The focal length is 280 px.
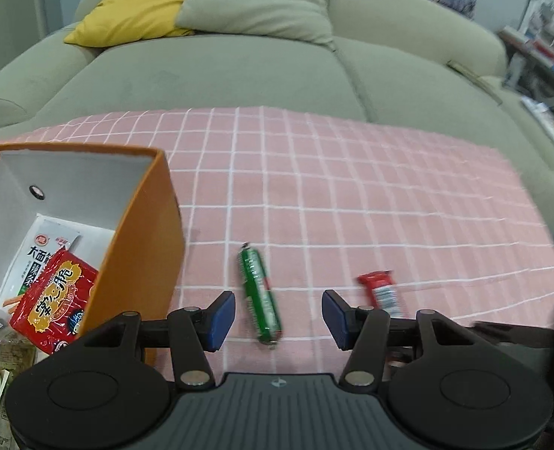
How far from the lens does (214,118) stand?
391 millimetres

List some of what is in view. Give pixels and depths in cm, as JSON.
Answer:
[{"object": "green sausage stick", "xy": [260, 295], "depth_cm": 21.9}, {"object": "pink checked tablecloth", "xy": [352, 188], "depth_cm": 33.2}, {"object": "red crisp packet", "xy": [51, 302], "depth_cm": 15.1}, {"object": "white noodle-snack packet", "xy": [41, 253], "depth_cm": 21.3}, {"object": "orange box", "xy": [141, 242], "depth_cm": 15.5}]

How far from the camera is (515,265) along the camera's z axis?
0.964 ft

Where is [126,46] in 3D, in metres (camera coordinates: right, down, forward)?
(-0.412, -0.492, 0.574)

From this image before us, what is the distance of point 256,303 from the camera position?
0.21 meters

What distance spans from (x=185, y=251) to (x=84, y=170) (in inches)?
4.71

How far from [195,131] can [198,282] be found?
0.23 m

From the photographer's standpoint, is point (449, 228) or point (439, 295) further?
point (449, 228)

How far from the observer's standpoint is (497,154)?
49.5 cm

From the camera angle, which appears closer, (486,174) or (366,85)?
(486,174)

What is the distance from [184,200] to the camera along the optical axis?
0.29m

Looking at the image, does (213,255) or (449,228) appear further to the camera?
(449,228)

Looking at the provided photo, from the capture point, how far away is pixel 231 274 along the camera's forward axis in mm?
246

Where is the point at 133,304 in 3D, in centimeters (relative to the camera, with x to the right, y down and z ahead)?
(-8.6, 4.7, 14.8)

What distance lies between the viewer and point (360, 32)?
0.81 m

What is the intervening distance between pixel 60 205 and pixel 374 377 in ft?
1.02

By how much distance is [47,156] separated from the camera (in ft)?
0.57

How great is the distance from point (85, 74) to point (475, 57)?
146.0 centimetres
